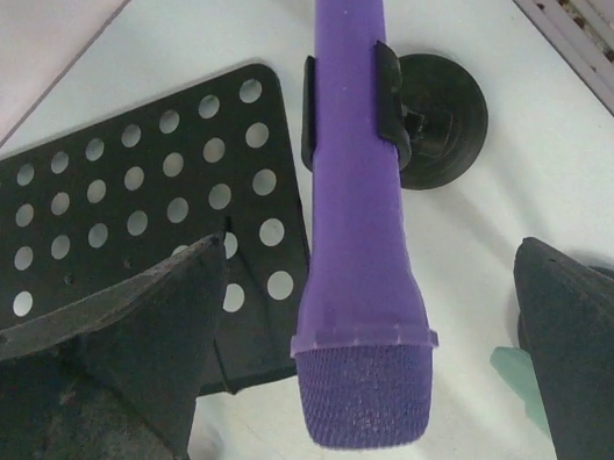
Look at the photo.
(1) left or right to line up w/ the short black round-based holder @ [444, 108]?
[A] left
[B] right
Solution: [B]
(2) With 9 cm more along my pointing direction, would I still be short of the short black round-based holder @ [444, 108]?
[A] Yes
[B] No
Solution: [A]
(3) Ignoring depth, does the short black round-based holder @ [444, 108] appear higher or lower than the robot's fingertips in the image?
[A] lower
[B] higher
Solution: [B]
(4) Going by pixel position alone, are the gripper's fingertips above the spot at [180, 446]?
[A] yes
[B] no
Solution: [A]
